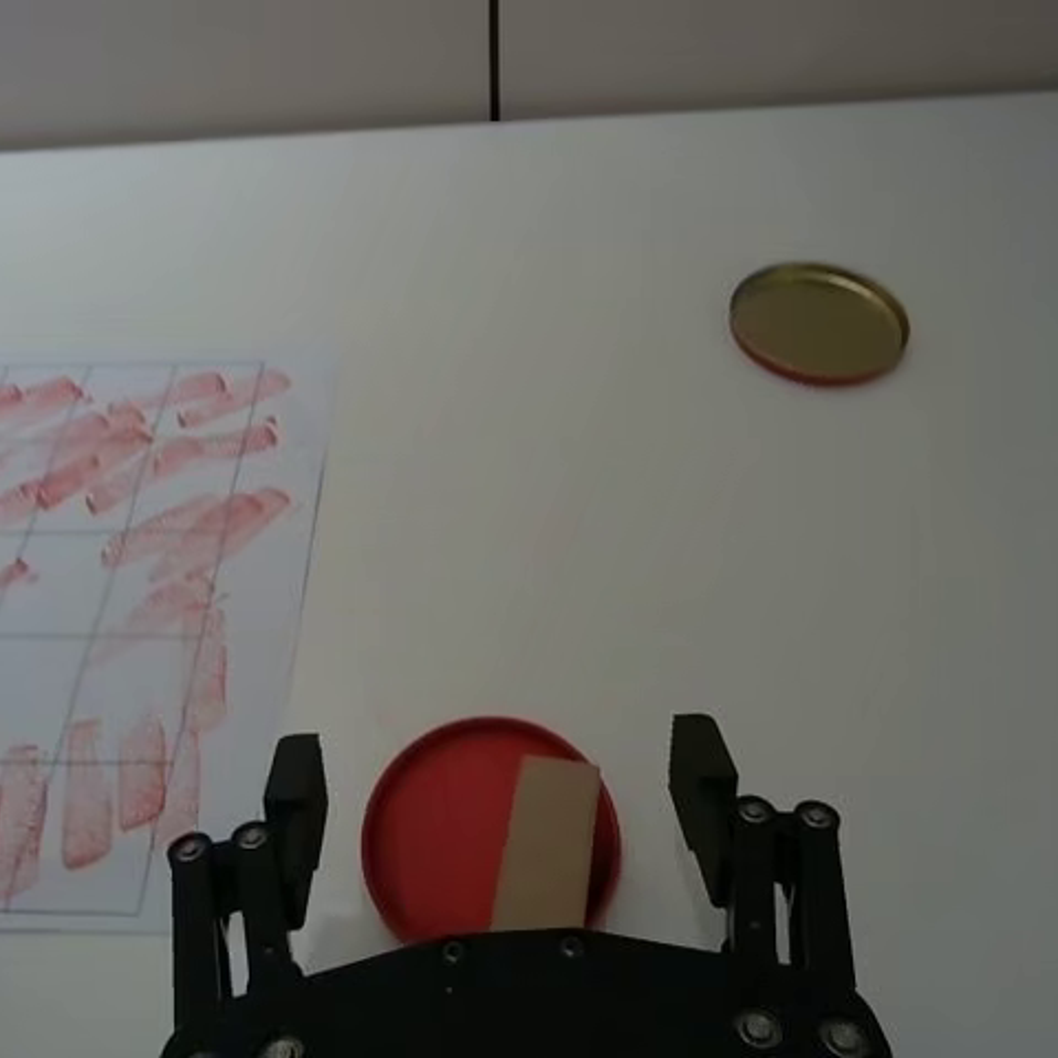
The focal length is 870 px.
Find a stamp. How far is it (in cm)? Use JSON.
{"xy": [547, 843], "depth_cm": 18.3}
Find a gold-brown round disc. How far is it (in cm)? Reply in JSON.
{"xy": [818, 325], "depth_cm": 33.4}
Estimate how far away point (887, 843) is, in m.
0.223
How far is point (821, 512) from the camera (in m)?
0.286
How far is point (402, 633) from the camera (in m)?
0.262
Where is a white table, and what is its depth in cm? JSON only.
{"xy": [499, 265], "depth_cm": 36.0}
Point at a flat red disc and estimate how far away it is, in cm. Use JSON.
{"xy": [435, 827], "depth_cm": 22.3}
